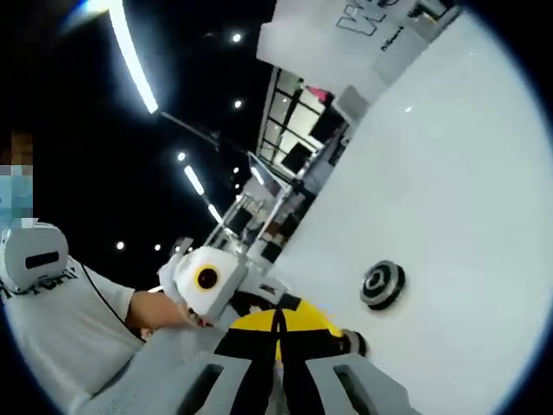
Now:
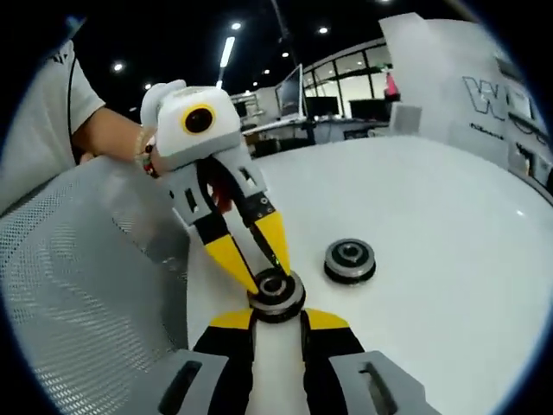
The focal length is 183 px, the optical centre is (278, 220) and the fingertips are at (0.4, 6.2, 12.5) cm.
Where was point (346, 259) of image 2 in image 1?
[374, 289]
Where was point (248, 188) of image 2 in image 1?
[274, 297]
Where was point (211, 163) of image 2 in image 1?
[240, 295]
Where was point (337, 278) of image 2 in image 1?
[379, 307]
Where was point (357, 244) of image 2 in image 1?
[377, 268]
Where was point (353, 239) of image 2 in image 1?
[373, 267]
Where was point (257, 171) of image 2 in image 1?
[274, 280]
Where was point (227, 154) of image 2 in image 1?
[245, 282]
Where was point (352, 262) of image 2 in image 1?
[381, 286]
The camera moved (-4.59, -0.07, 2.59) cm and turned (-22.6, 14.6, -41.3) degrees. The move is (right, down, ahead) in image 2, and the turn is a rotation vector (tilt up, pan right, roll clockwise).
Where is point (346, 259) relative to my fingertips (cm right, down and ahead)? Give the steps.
In image 1: (374, 289)
Lens distortion: significant, but it mostly cancels in the depth
With the camera's turn undone = (374, 289) rotated by (22.6, -14.6, 41.3) degrees = (283, 240)
Parallax in x = 283 - 346 = -63 px
Pixels from centre = 283 - 278 = 5 px
Depth = (focal length * move right - pixels from centre * move ahead) / parallax = (183 * (-4.59) - 5 * 2.59) / (-63) = (-839.97 - 12.95) / (-63) = -852.92 / (-63) = 13.5 cm
Right of the camera: about 5.3 cm
Down from the camera: about 3.1 cm
From the fingertips = (right, down, depth) - fingertips = (5.3, 3.1, 13.5) - (0.4, 6.2, 12.5) = (4.9, -3.1, 1.0) cm
Between the fingers? no
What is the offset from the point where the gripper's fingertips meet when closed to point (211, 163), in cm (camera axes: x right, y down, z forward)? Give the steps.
In image 1: (240, 295)
Lens distortion: small
With the camera's turn undone = (240, 295) rotated by (22.6, -14.6, 41.3) degrees = (175, 166)
Parallax in x = 175 - 211 = -36 px
Pixels from centre = 175 - 278 = -103 px
Depth = (focal length * move right - pixels from centre * move ahead) / parallax = (183 * (-4.59) - (-103) * 2.59) / (-36) = (-839.97 - (-266.77)) / (-36) = -573.2 / (-36) = 15.9 cm
Right of the camera: about -6.4 cm
Down from the camera: about -5.3 cm
From the fingertips = (right, down, depth) - fingertips = (-6.4, -5.3, 15.9) - (0.4, 6.2, 12.5) = (-6.8, -11.5, 3.4) cm
Between the fingers? no
